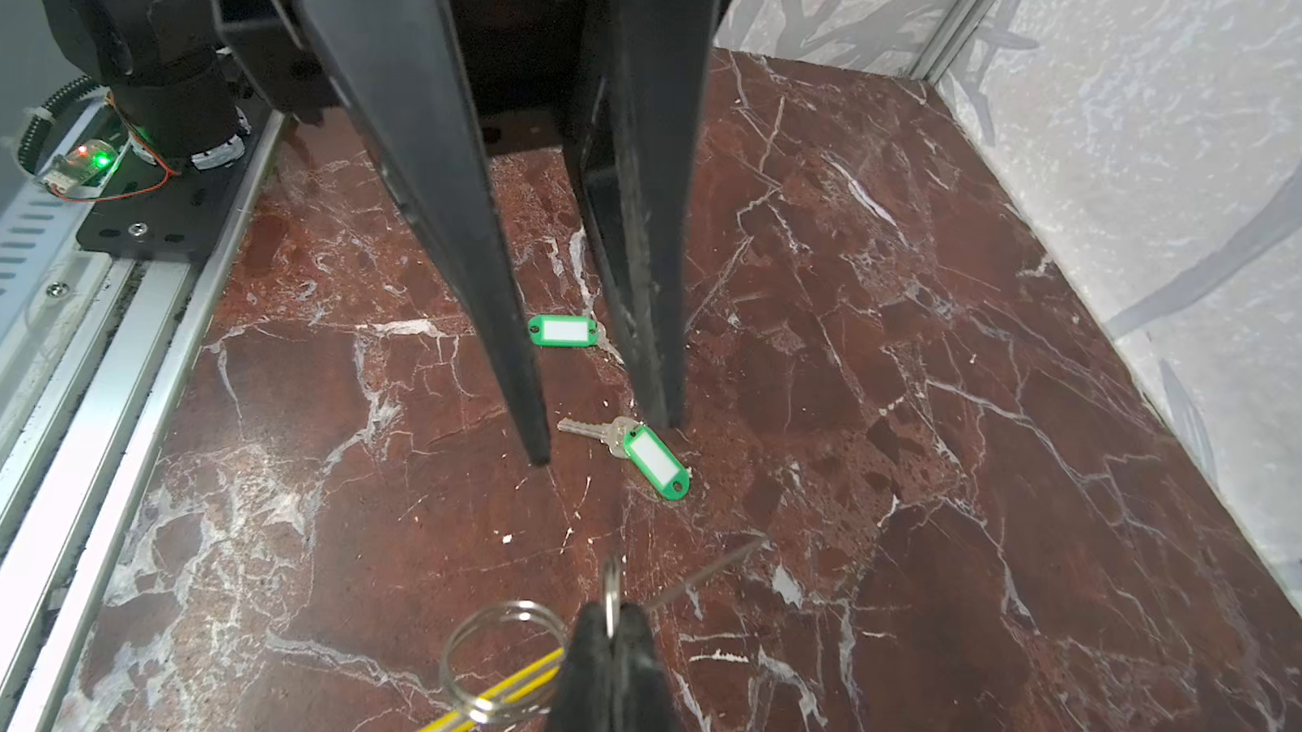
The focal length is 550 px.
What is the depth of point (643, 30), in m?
0.089
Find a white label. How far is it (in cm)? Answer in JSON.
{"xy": [572, 333], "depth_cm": 37.1}
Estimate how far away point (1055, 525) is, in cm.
36.7
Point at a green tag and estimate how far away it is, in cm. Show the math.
Position in the image: (648, 454)
Edge pixels: (629, 433), (685, 494)
Size in pixels = sqrt((685 - 629)^2 + (494 - 433)^2) = 83 px
Actual size: about 4.7 cm
Depth = focal length * actual size / size in pixels = 550 * 4.7 / 83 = 31.1 cm
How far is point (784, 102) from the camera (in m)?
0.604
